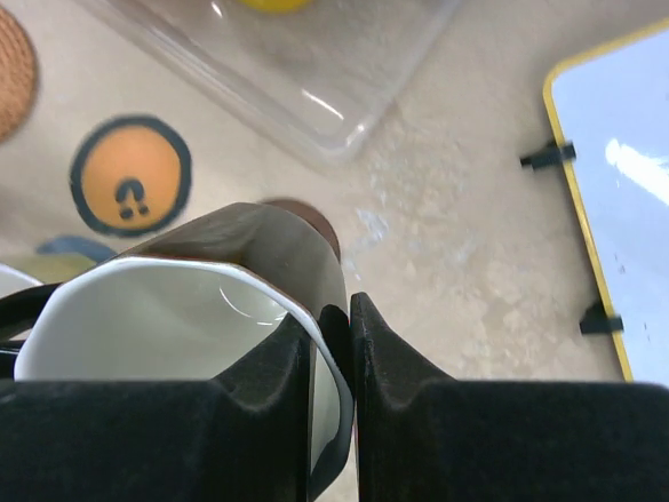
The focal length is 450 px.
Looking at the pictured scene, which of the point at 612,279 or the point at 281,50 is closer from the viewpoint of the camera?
the point at 281,50

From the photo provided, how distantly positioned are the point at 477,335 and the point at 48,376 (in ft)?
1.089

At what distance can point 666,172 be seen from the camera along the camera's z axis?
325 millimetres

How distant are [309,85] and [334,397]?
0.905 ft

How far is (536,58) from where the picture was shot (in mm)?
365

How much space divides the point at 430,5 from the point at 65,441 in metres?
0.388

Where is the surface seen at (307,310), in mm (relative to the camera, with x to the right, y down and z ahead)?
(-7, 15, 110)

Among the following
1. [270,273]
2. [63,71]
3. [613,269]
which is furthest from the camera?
[613,269]

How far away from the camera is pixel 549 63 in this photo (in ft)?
1.205

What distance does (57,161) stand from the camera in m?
0.317

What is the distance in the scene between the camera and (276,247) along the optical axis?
0.465ft

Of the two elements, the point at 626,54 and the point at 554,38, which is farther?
the point at 554,38

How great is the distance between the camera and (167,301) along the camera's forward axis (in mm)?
149

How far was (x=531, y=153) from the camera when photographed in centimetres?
36.3

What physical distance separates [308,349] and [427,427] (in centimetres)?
6.3

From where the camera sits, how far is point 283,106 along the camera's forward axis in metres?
0.338

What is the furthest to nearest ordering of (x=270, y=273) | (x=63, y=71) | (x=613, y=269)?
(x=613, y=269), (x=63, y=71), (x=270, y=273)

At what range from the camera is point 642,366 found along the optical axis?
14.63 inches

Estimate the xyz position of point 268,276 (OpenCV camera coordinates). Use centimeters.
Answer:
(-1.6, 0.6, 11.0)

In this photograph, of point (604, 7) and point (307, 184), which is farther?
point (604, 7)

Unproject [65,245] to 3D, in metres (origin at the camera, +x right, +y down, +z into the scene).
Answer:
(-0.194, -0.004, 0.322)

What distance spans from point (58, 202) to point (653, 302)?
0.461 meters

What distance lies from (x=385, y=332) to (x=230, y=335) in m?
0.088
